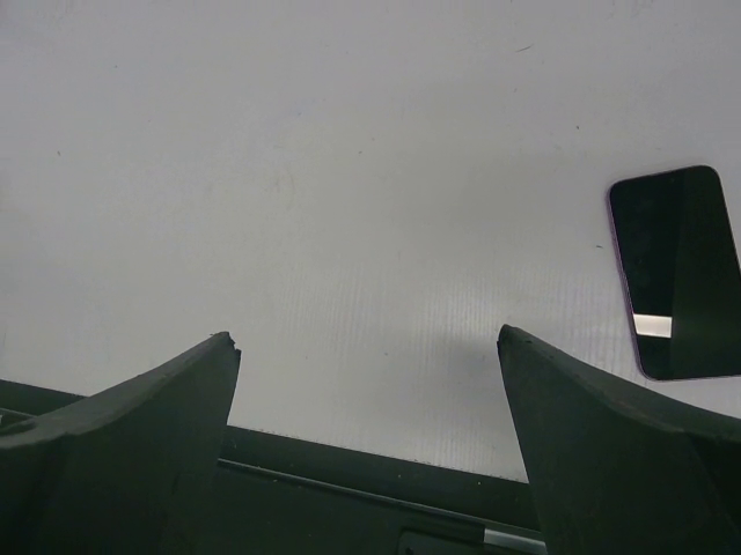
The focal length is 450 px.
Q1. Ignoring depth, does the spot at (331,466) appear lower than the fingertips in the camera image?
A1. Yes.

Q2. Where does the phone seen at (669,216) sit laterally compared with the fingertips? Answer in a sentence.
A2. Relative to the jaws, the side-to-side position of the phone is 8.3 inches right.

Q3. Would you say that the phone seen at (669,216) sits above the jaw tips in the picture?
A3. Yes.

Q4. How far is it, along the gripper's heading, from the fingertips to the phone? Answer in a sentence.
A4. Depth-wise, along the approach, the phone lies in front of the fingers by 6.2 inches.

